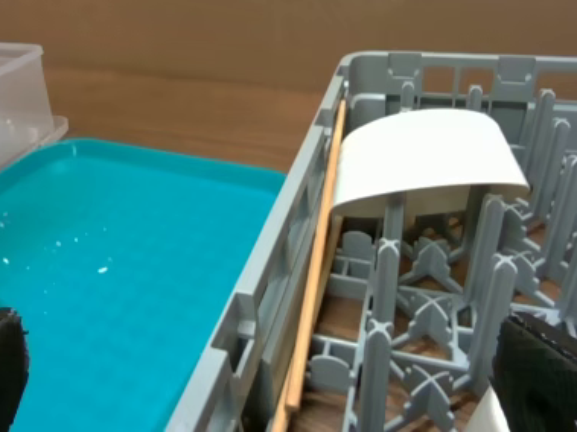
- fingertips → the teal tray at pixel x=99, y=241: 0.33 m
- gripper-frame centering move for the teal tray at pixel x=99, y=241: 0.13 m left, 0.16 m down
